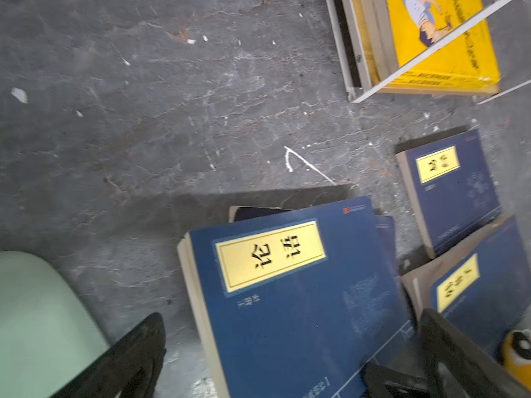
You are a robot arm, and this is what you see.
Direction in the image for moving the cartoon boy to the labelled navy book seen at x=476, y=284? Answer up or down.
down

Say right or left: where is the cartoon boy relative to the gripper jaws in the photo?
right

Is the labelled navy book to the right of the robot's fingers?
yes

